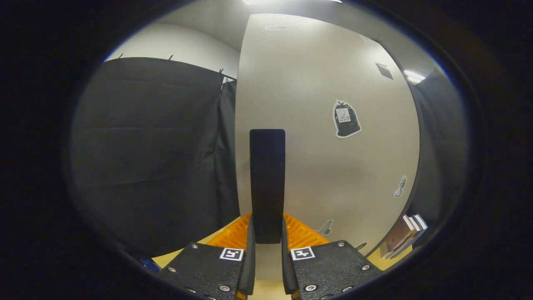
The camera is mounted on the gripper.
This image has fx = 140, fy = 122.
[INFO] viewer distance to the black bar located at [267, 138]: 12cm
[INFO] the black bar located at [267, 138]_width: 3cm
